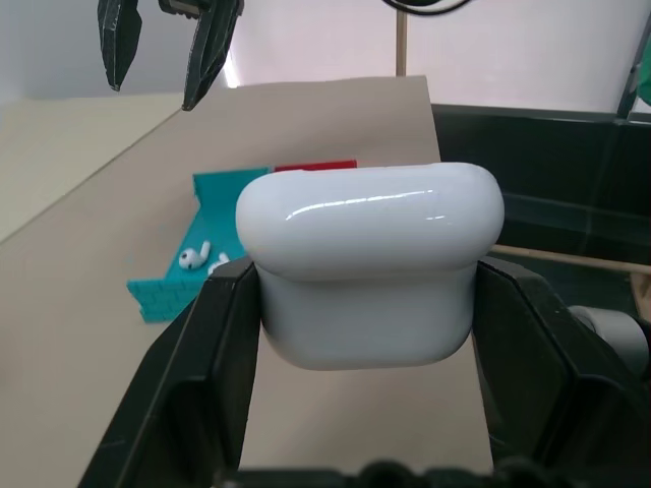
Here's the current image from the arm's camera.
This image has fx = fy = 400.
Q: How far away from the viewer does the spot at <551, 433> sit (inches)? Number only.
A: 2.5
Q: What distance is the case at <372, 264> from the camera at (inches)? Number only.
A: 3.1
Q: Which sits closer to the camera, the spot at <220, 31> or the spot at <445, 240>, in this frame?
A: spot at <445, 240>
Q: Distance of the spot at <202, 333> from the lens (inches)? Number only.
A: 2.7
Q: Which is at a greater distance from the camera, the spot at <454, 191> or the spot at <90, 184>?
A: spot at <90, 184>
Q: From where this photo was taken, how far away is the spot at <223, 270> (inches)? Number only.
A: 3.4
